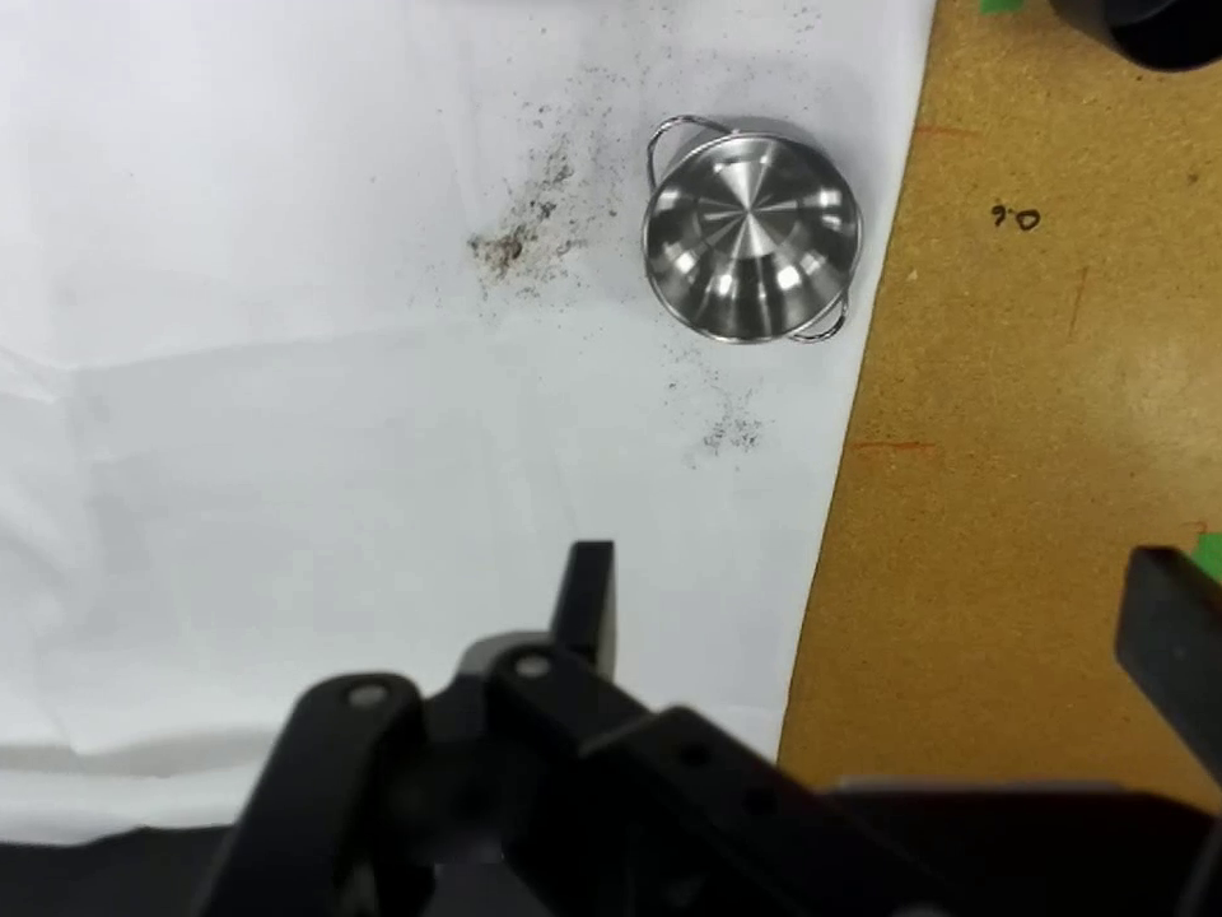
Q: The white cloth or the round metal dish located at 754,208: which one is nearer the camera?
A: the round metal dish
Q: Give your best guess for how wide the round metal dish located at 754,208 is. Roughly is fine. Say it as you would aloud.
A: twelve centimetres
